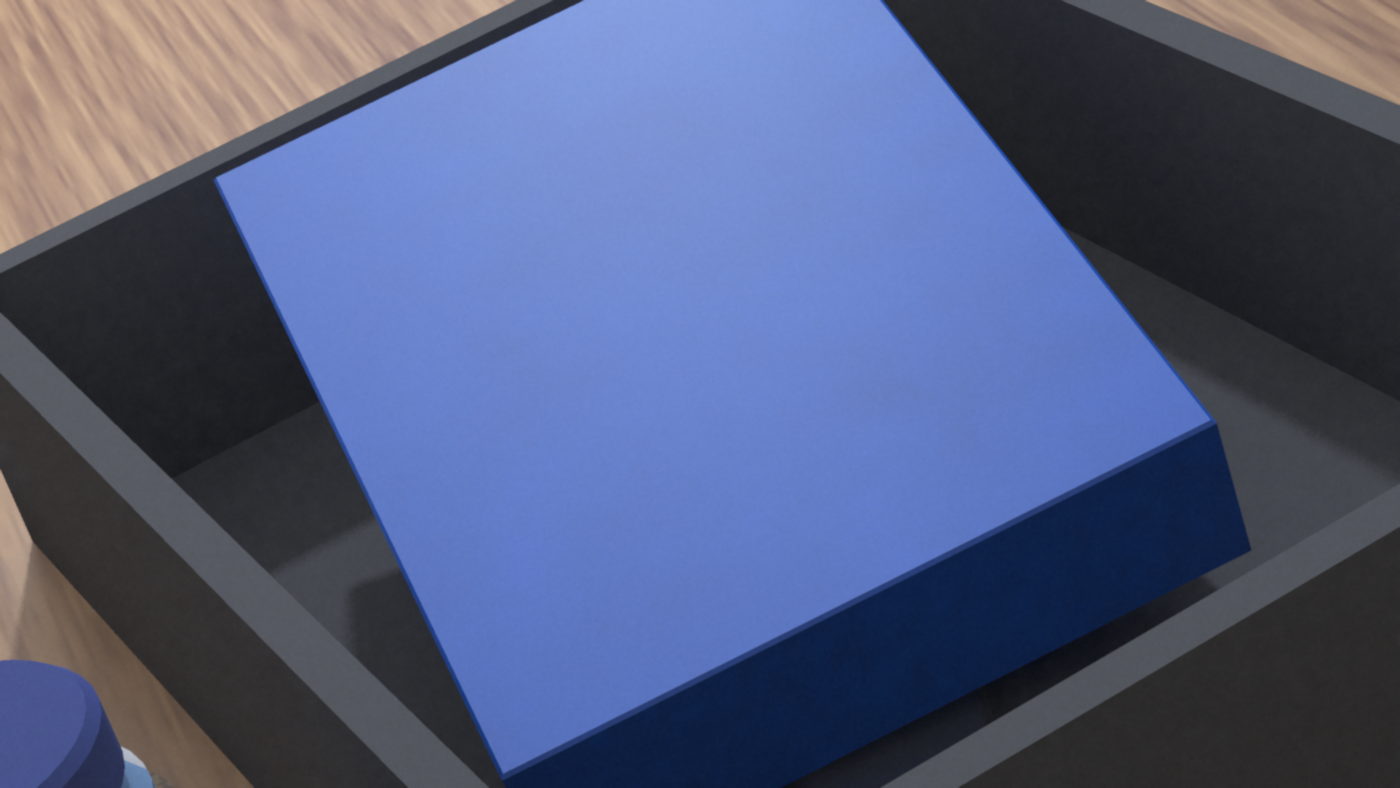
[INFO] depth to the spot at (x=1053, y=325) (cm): 76
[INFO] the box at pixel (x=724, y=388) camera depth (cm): 77
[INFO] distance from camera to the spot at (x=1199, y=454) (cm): 73
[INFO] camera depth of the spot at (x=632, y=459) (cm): 77
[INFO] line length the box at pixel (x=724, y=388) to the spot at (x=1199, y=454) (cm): 10
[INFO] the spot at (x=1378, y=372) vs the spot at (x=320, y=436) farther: spot at (x=320, y=436)
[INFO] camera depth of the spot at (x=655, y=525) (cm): 75
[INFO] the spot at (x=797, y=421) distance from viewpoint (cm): 76
